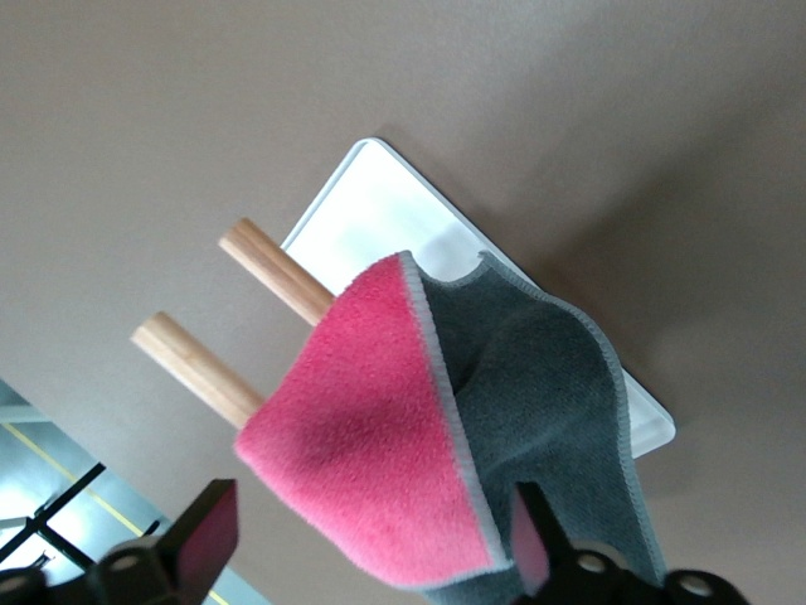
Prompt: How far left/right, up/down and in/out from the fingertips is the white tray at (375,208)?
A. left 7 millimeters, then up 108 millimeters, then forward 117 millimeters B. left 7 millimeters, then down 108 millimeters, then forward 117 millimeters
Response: A.

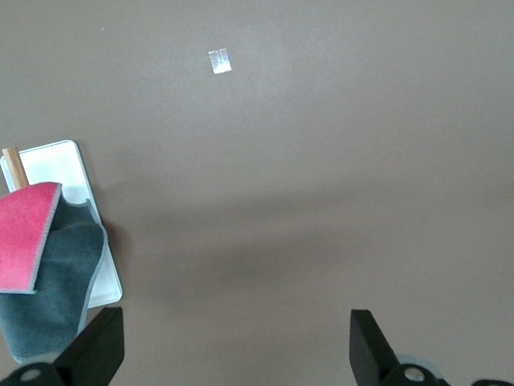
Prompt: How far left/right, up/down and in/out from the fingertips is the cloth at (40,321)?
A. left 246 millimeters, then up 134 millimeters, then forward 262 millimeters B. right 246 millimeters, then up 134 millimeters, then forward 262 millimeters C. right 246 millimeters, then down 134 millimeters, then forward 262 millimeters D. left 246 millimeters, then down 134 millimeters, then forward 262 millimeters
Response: D.

